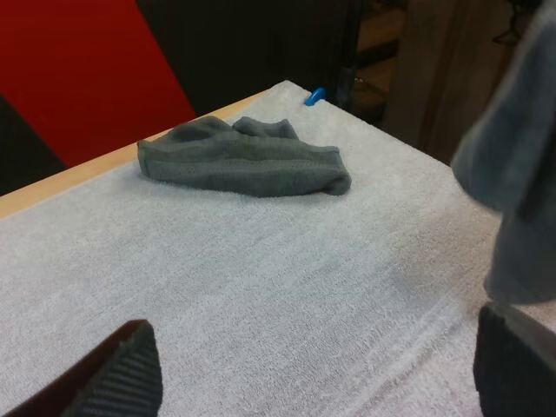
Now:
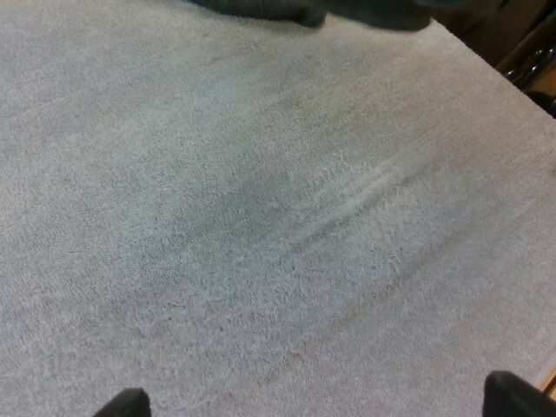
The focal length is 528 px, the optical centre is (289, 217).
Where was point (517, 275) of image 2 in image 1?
out of view
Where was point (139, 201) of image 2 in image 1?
out of view
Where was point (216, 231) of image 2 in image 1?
out of view
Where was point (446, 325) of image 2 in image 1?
out of view
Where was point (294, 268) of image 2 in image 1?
out of view
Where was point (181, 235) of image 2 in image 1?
out of view
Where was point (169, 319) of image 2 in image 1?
out of view
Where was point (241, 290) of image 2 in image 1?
out of view
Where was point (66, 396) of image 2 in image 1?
out of view
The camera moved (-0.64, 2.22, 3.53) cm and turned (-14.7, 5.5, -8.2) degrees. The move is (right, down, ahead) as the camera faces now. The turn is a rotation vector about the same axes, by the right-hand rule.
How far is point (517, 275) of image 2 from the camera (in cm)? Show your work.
Match in image 1: out of view, so can't triangulate
Estimated depth ≈ 45.1 cm
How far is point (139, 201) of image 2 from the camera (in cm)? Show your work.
Match in image 1: out of view, so can't triangulate
Estimated depth ≈ 39.7 cm
